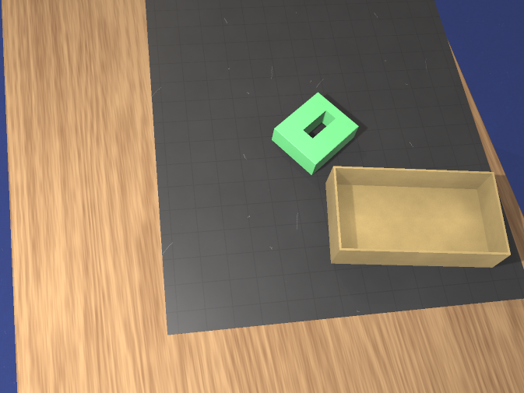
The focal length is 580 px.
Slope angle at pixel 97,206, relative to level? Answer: About 0°.
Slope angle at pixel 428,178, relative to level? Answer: About 90°.
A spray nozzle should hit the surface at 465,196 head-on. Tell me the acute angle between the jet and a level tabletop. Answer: About 90°.
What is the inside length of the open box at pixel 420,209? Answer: About 16.9 cm.
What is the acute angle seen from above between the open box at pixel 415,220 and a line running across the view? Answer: About 1°.
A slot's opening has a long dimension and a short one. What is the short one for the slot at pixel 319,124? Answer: About 1.5 cm.
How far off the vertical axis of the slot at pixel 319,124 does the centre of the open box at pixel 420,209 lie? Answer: About 14.4 cm.
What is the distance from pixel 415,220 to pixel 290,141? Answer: About 16.1 cm.
